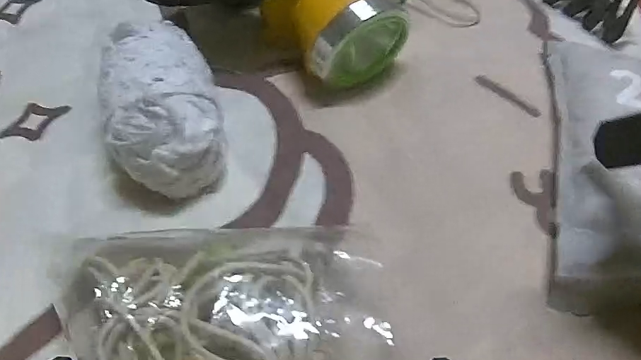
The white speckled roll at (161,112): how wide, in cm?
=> To grasp the white speckled roll at (161,112), the gripper must open about 4.4 centimetres.
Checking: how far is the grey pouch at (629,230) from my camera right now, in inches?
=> From where the picture was taken, the grey pouch at (629,230) is about 7.2 inches away.
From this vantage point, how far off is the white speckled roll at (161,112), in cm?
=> Relative to the camera, the white speckled roll at (161,112) sits at a depth of 18.1 centimetres.
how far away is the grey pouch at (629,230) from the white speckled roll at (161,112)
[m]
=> The vector from the white speckled roll at (161,112) to the grey pouch at (629,230) has a length of 0.194 metres.
